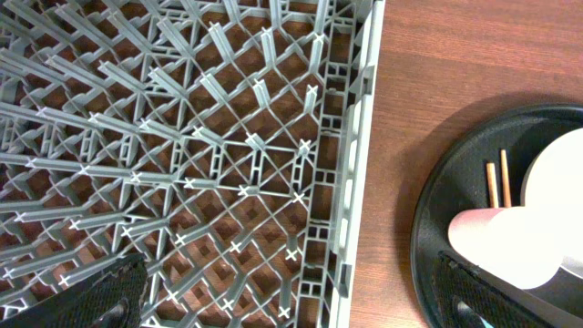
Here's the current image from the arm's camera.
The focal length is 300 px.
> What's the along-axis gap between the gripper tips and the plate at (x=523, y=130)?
About 0.285 meters
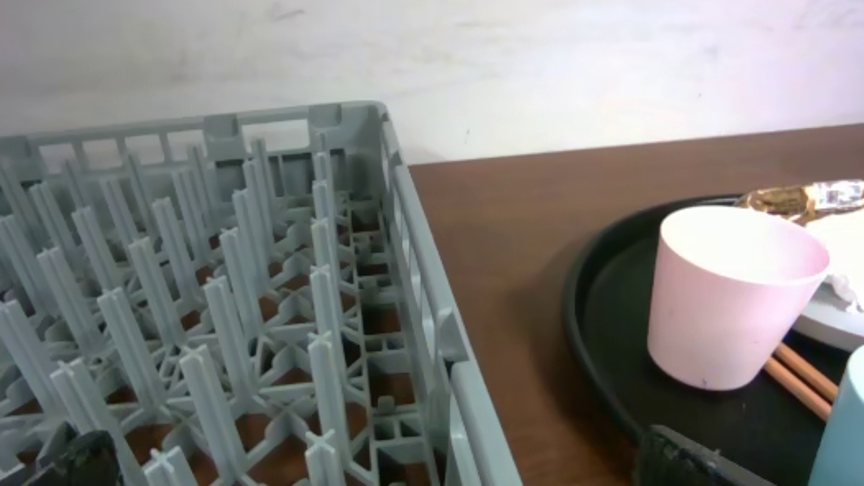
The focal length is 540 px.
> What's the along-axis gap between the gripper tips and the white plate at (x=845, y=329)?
About 0.210 meters
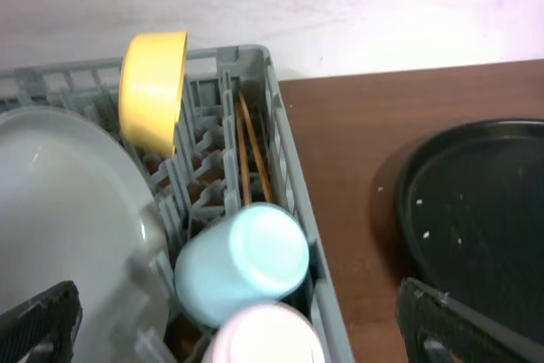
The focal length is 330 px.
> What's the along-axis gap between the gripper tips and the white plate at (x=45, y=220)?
About 0.102 meters
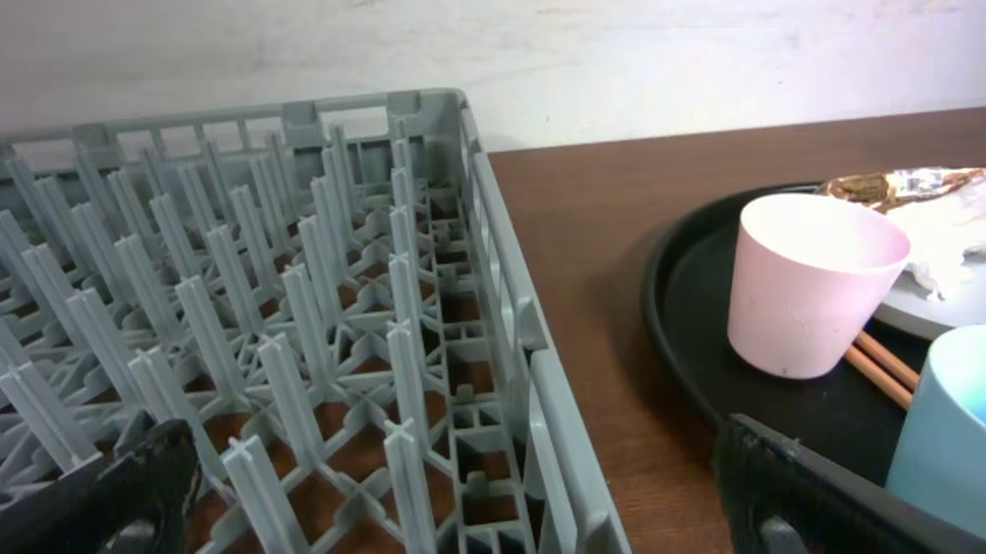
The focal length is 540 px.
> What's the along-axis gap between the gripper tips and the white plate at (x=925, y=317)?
About 0.211 meters
